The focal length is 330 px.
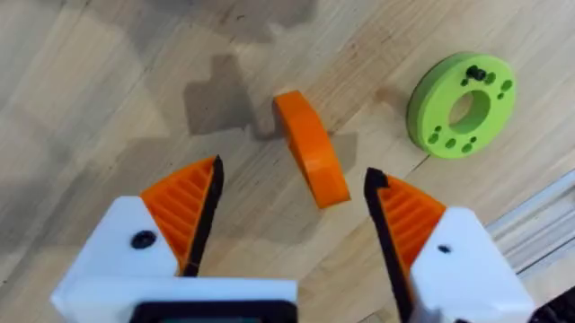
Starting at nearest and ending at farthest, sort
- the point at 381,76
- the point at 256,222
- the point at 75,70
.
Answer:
the point at 75,70 < the point at 381,76 < the point at 256,222

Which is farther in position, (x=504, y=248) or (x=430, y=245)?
(x=504, y=248)

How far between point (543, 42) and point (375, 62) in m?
0.151

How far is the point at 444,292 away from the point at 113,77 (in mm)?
219

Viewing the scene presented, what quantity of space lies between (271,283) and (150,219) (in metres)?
0.075

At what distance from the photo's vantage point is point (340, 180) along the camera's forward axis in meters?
0.184

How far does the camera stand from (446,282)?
0.453 ft

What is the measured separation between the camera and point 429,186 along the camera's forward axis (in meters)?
0.321

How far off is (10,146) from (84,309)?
15.7cm

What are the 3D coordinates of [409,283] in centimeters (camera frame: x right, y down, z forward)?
(5.2, 5.6, 14.4)

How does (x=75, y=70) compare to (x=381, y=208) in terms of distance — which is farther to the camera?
(x=75, y=70)

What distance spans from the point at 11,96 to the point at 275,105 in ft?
0.543

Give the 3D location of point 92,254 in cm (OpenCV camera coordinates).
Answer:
(-8.3, 4.1, 13.7)

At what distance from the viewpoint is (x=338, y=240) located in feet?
1.073

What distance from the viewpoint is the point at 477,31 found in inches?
9.99

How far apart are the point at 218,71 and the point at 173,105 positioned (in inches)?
1.54

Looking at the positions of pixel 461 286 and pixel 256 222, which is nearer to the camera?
pixel 461 286

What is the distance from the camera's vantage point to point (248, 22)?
21.3 centimetres

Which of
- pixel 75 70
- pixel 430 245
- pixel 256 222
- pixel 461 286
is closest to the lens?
pixel 461 286

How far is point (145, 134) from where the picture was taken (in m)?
0.232

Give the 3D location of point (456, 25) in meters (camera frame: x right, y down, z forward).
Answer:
(0.124, -0.099, 0.247)

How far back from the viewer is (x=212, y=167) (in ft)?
0.618

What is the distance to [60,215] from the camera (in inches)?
9.71
